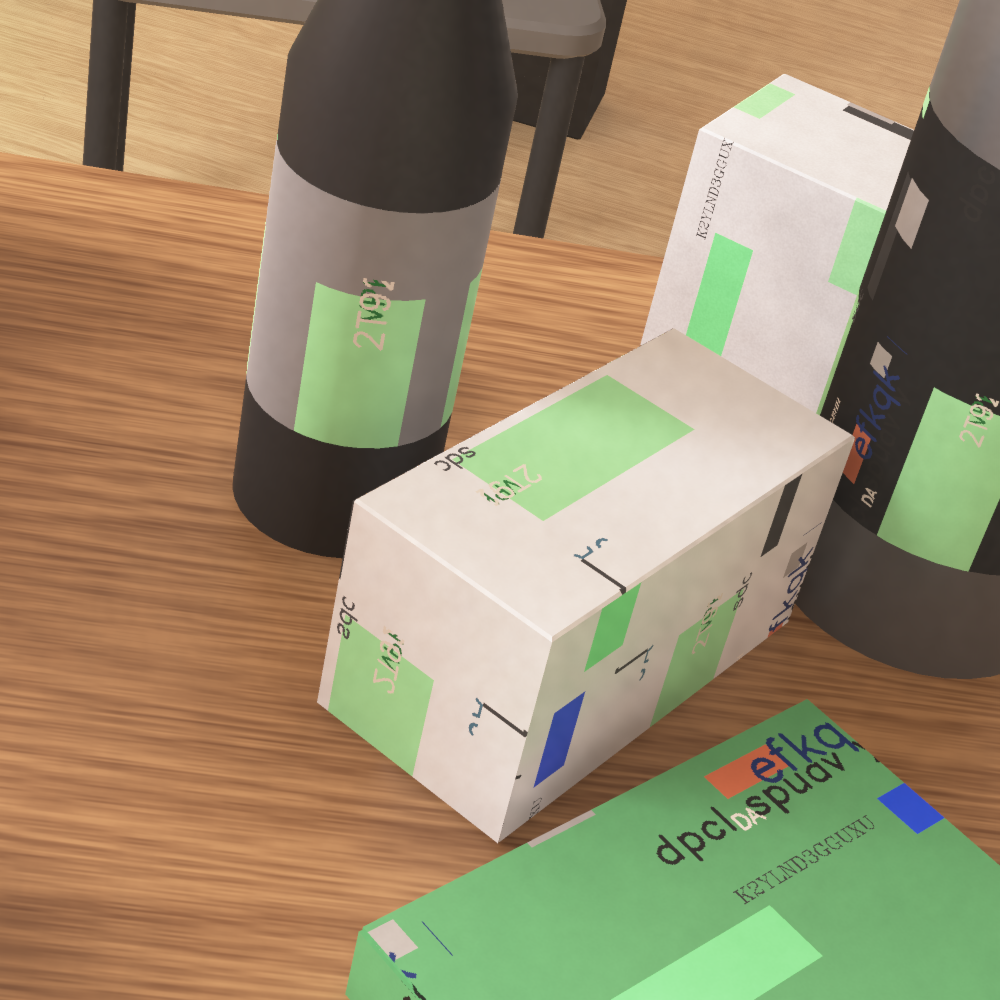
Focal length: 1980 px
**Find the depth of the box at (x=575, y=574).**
18.6 inches, roughly.

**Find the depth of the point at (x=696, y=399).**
21.3 inches, roughly.

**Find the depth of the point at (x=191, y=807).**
19.1 inches, roughly.

